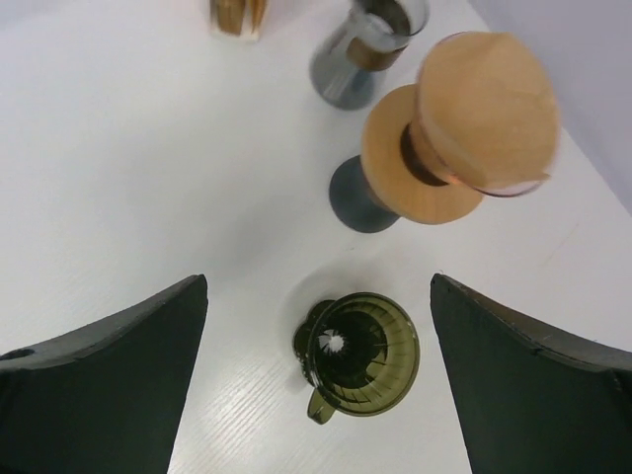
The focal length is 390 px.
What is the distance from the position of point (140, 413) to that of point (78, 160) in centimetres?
35.6

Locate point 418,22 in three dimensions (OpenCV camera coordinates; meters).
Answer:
(0.094, -0.208, 0.367)

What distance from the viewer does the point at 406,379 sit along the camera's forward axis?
13.45 inches

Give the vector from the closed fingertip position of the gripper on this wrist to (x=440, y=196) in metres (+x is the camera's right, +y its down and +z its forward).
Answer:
(0.098, -0.052, 0.161)

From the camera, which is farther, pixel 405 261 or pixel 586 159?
pixel 586 159

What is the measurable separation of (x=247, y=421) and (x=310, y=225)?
208mm

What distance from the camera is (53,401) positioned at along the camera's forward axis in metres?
0.065

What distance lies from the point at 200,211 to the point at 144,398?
1.035 feet

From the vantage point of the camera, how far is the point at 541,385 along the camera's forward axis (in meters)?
0.075

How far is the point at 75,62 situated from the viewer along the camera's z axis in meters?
0.385

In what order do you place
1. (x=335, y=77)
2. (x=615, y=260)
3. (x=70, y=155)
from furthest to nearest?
(x=615, y=260) > (x=335, y=77) > (x=70, y=155)

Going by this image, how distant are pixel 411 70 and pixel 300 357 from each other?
384 mm

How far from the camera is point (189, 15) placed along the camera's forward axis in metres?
0.428

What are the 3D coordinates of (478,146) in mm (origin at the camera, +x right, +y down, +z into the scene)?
(121, -71, 293)

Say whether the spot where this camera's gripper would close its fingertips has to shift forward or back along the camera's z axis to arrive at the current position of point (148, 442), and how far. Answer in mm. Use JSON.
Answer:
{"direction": "back", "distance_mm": 50}

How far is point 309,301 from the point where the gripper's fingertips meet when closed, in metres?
0.265

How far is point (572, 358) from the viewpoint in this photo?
0.070 meters

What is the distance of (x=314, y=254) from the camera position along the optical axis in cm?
42.1

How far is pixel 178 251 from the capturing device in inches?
15.05

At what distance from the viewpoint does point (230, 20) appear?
16.26 inches

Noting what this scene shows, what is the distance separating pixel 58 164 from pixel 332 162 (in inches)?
10.90

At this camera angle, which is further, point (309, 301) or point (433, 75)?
point (309, 301)

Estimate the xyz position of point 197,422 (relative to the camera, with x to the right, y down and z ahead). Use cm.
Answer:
(-11.6, 17.2, 36.1)

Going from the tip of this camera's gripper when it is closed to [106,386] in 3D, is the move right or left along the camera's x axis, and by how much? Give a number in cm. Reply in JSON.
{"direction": "left", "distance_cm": 4.4}

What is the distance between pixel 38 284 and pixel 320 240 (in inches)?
10.64

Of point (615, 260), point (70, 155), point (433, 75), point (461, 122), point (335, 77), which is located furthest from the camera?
point (615, 260)
